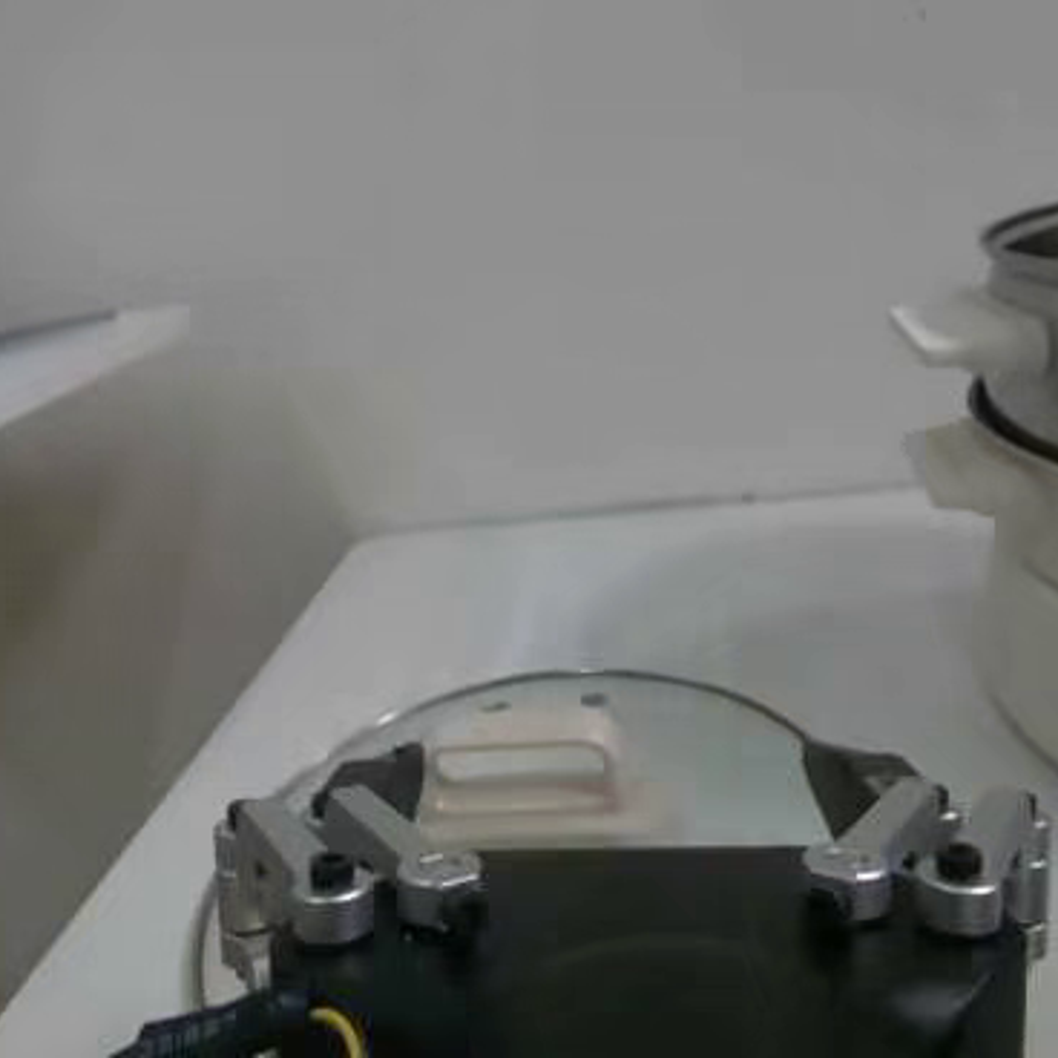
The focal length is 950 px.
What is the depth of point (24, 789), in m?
0.946
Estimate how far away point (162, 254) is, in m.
0.724
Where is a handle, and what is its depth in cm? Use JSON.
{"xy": [964, 332], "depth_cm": 36.3}
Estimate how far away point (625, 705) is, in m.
0.499
